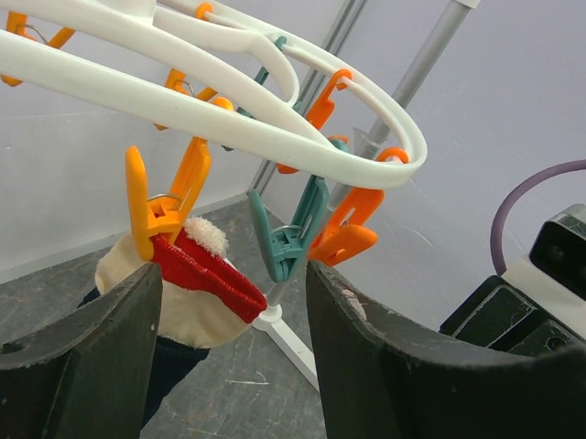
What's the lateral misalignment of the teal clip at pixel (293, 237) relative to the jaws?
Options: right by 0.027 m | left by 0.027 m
right by 0.027 m
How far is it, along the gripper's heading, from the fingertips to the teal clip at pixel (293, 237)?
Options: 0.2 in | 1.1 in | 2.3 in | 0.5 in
1.1 in
